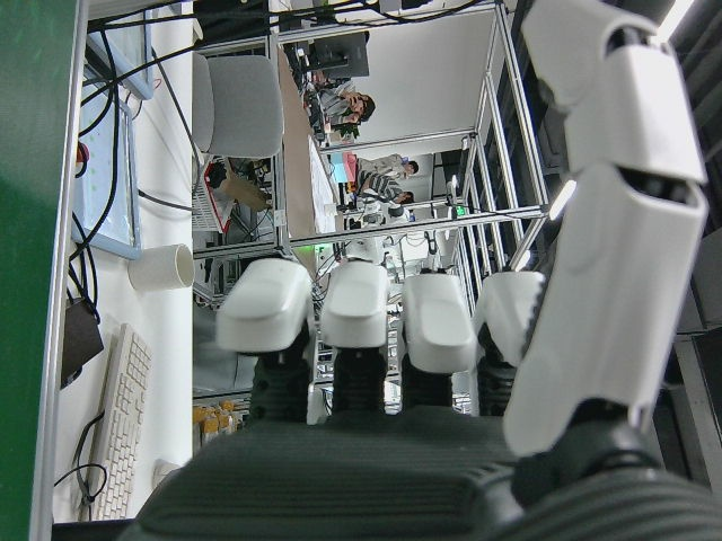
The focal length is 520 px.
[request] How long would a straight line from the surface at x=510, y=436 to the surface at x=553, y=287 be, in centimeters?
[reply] 3.4 centimeters
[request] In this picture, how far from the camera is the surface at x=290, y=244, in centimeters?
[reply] 229.4 centimeters
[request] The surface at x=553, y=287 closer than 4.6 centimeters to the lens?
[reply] Nope
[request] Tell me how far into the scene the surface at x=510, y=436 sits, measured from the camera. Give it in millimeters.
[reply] 115 millimeters
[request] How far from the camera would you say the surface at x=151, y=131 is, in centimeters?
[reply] 111.2 centimeters
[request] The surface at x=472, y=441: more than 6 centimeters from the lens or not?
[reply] Yep
